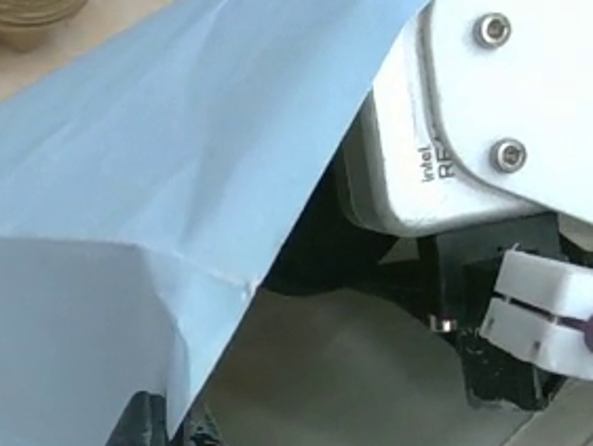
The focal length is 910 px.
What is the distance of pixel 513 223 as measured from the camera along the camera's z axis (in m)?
0.159

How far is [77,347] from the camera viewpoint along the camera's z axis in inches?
6.17

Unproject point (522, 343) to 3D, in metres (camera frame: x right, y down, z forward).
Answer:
(0.034, 0.019, 0.145)

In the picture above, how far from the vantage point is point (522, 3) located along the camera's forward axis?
0.503 ft

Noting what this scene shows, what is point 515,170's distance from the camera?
0.153 meters

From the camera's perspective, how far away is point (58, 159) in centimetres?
16.6

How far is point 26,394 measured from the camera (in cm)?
18.4

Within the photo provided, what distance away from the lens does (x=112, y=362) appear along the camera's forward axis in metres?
0.148

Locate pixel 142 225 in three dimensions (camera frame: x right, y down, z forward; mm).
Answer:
(-23, 0, 136)

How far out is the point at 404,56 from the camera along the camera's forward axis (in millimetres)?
151

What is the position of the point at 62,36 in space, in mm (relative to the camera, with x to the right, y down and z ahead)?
(-132, -103, 506)

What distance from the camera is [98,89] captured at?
17.4 centimetres
